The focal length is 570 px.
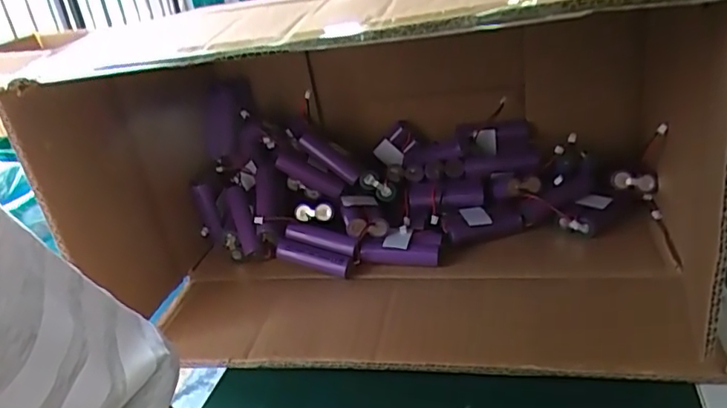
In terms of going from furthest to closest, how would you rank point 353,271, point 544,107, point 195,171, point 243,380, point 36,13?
point 36,13, point 544,107, point 195,171, point 353,271, point 243,380

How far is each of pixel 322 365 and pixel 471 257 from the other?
157 millimetres

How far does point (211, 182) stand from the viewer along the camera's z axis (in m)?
0.54

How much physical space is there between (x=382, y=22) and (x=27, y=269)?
19.6 cm

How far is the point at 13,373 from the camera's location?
0.648ft

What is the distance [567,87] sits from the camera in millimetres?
539

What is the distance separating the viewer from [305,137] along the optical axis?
52.9 cm

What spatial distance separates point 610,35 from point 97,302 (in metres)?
0.39

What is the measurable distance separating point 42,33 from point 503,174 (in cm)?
248.4

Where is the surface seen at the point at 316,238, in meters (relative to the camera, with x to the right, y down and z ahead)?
(-0.040, 0.029, 0.485)

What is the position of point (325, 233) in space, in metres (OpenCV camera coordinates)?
(-0.032, 0.025, 0.487)

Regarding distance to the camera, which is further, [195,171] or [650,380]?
[195,171]

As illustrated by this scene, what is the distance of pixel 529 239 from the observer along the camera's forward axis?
1.590 feet

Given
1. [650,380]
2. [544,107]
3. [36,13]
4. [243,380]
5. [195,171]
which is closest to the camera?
[650,380]

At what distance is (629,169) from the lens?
0.49 metres

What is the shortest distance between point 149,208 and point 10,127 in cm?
14.0

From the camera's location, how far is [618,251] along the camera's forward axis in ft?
1.48

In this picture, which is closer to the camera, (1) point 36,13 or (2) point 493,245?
(2) point 493,245

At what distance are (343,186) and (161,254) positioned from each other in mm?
169

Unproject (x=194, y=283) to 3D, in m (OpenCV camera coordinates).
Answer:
(-0.150, 0.071, 0.510)

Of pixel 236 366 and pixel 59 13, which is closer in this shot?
pixel 236 366

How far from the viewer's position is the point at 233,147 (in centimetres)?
54.8

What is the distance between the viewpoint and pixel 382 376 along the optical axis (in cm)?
37.5
